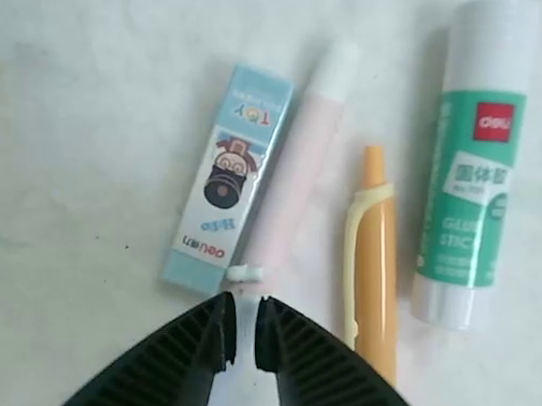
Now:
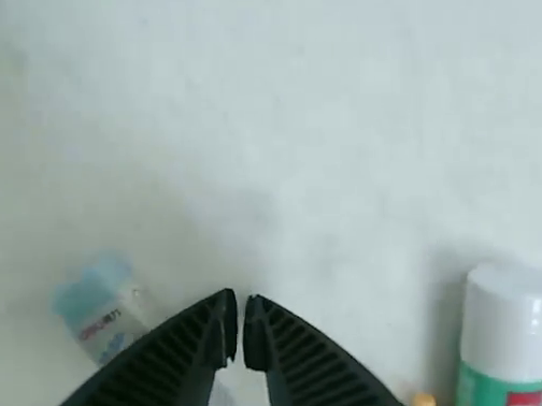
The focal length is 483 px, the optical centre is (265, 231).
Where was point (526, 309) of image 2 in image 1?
[498, 15]
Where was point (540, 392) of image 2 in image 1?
[513, 106]
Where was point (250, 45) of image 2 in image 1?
out of view
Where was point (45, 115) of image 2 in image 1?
out of view
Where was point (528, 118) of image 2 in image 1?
out of view
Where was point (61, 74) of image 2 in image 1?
out of view
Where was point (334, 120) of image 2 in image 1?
out of view
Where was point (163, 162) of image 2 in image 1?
out of view
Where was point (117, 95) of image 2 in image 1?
out of view
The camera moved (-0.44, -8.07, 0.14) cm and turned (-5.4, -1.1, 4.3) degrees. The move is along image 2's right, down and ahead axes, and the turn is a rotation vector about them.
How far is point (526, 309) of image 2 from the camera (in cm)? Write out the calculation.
Match in image 1: (498, 15)
Lens distortion: small
Corrected for the turn = (498, 15) rotated by (5.4, 1.1, -4.3) degrees = (502, -63)
Parallax in y = -63 − 309 = -372 px
Pixels from centre = -63 − 231 = -294 px
Depth = (focal length × move down − pixels from centre × move ahead) / parallax = (483 × (-8.07) − (-294) × 0.14) / (-372) = (-3897.81 − (-41.16)) / (-372) = -3856.65 / (-372) = 10.4 cm
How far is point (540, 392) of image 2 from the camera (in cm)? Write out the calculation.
Match in image 1: (513, 106)
Lens distortion: small
Corrected for the turn = (513, 106) rotated by (5.4, 1.1, -4.3) degrees = (521, 35)
Parallax in y = 35 − 392 = -357 px
Pixels from centre = 35 − 231 = -196 px
Depth = (focal length × move down − pixels from centre × move ahead) / parallax = (483 × (-8.07) − (-196) × 0.14) / (-357) = (-3897.81 − (-27.44)) / (-357) = -3870.37 / (-357) = 10.8 cm
